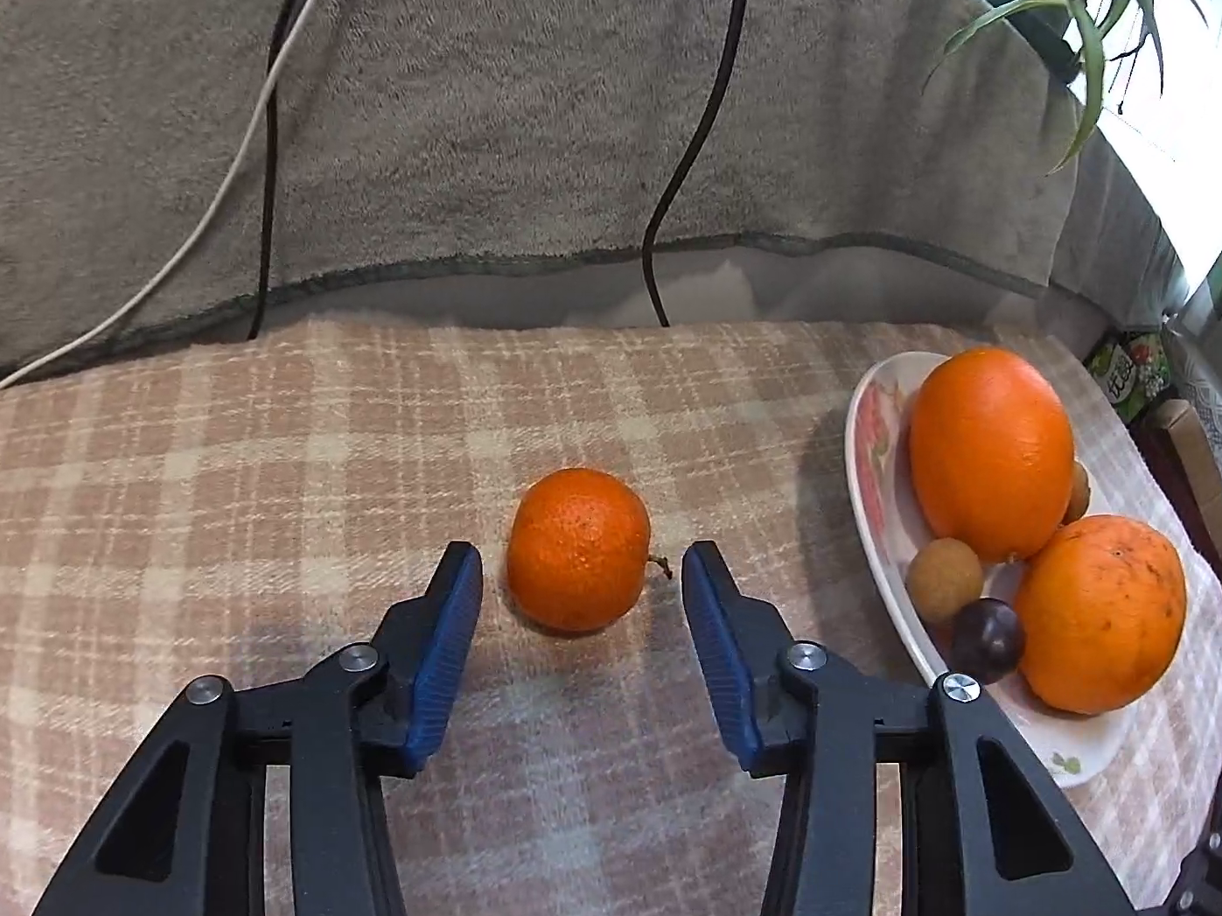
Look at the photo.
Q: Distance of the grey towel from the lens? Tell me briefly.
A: 14.6 cm, roughly.
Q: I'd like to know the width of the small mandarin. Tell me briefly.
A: 3.2 cm, roughly.
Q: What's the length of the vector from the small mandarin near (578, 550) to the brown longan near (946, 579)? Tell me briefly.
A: 10.8 cm
